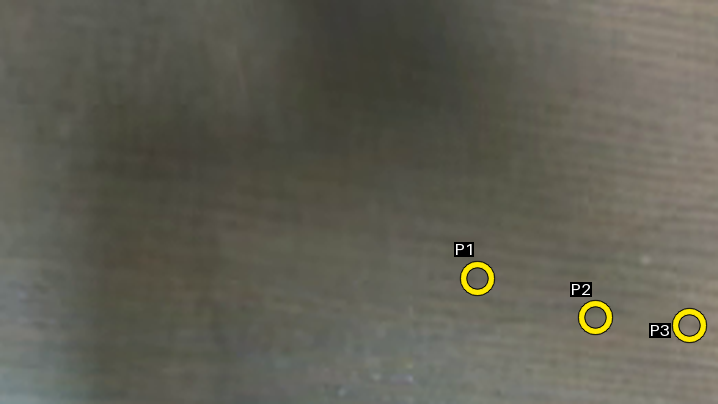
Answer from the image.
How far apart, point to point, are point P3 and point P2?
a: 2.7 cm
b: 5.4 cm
a

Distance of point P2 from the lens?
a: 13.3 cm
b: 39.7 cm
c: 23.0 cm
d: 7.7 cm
c

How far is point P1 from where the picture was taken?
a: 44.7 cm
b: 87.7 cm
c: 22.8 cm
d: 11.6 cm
c

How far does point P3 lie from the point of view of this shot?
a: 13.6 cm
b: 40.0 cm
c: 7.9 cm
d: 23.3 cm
d

